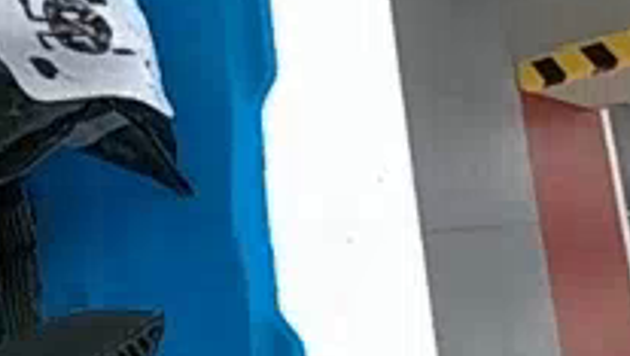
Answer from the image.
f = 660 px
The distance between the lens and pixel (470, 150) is 1937 millimetres.
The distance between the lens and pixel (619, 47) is 2012 millimetres.
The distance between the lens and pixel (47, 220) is 257 millimetres.
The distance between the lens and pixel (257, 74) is 233 millimetres.
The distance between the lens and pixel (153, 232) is 237 millimetres.
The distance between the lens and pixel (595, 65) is 2083 millimetres.
